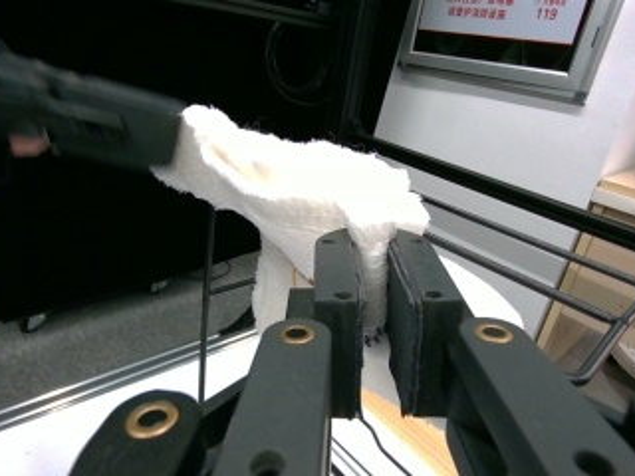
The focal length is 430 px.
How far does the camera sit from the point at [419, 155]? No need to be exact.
1.19 metres
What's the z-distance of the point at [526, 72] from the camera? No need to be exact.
1.18 metres
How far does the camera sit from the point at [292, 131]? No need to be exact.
1.49 metres
